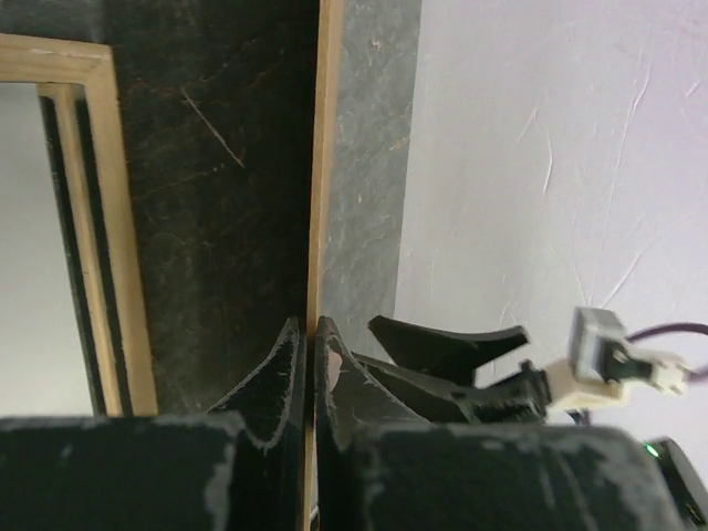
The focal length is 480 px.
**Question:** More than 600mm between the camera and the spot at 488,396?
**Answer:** no

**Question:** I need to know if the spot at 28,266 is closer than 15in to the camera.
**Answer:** yes

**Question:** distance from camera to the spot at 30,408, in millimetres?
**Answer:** 190mm

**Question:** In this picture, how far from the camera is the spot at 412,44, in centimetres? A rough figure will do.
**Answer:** 55cm

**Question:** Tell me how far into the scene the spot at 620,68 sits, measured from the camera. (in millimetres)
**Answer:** 540mm

